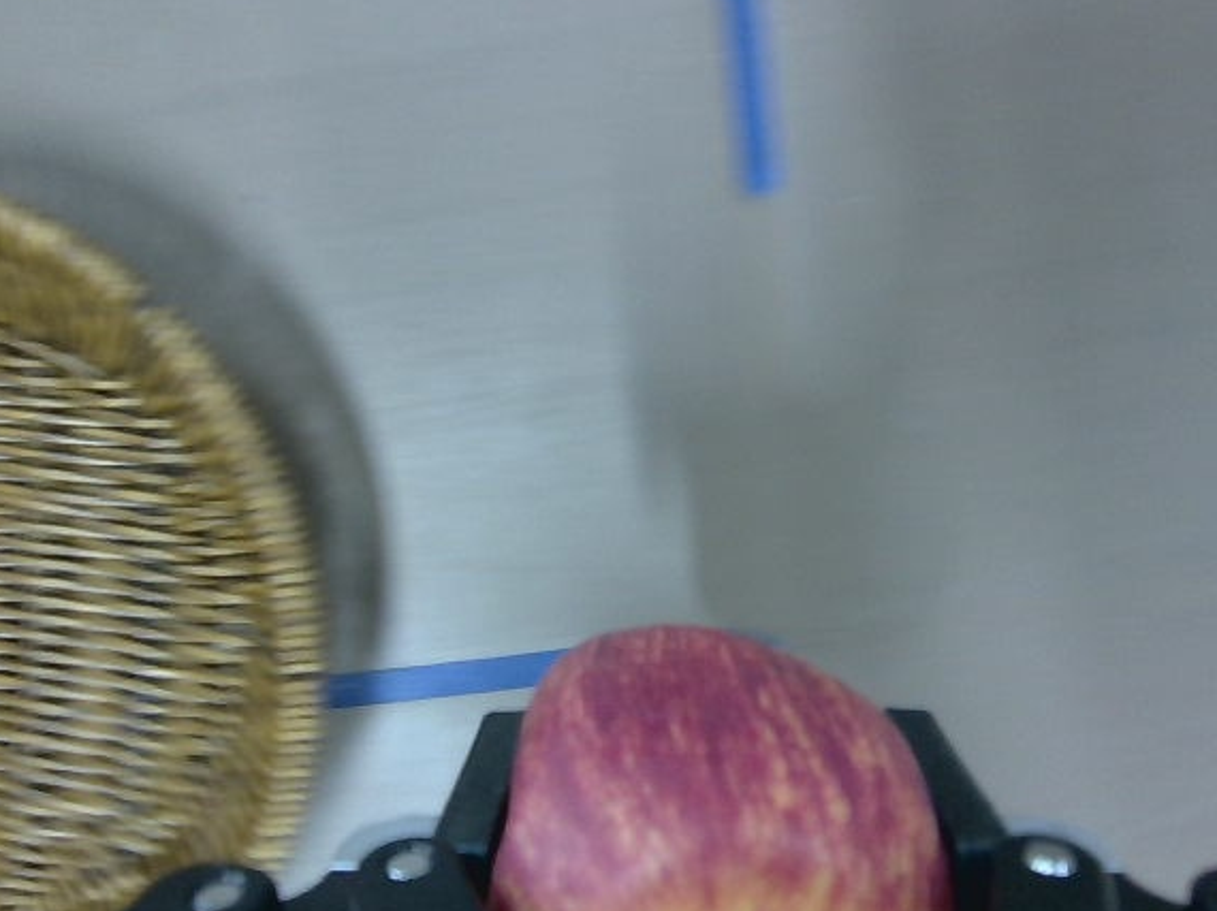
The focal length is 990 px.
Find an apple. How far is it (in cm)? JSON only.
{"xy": [714, 801], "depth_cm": 10.4}
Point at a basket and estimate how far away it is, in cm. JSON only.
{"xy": [120, 613], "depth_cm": 27.8}
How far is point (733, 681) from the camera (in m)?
0.121
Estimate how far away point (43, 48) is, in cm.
26.6
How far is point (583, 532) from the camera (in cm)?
27.1
